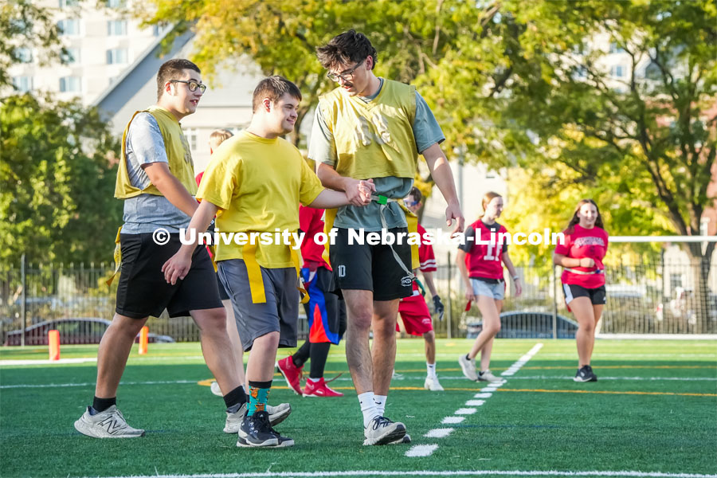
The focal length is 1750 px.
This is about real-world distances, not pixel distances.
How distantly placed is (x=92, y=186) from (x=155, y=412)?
5598 centimetres

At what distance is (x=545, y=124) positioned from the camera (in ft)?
154

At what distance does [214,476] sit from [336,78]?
2986 mm

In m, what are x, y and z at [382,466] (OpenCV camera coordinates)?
(0.11, 1.02, 7.83)

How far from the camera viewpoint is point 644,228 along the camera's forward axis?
185 ft

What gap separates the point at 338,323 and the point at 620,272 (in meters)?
26.8

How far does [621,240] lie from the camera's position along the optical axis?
38515 mm

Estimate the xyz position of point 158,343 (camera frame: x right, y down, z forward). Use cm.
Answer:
(-434, 228, 3797)

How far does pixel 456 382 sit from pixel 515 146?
1046 inches

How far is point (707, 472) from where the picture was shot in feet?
24.9

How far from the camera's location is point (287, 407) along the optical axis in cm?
983

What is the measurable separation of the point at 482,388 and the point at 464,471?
8.80m

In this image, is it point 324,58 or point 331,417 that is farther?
point 331,417

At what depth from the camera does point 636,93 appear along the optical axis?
48.8 meters

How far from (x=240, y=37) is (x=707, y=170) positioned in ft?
50.2

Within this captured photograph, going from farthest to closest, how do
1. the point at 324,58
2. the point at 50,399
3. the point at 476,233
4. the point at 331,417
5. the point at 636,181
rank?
the point at 636,181 > the point at 476,233 > the point at 50,399 > the point at 331,417 > the point at 324,58

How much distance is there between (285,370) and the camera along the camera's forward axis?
15.5m

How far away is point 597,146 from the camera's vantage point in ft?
170

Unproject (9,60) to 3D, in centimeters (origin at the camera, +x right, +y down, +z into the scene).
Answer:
(-1001, -510, 5002)

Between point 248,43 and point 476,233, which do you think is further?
point 248,43

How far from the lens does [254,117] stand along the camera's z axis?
9.45 m

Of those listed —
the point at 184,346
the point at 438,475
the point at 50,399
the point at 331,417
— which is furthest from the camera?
the point at 184,346

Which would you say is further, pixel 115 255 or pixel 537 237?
pixel 537 237
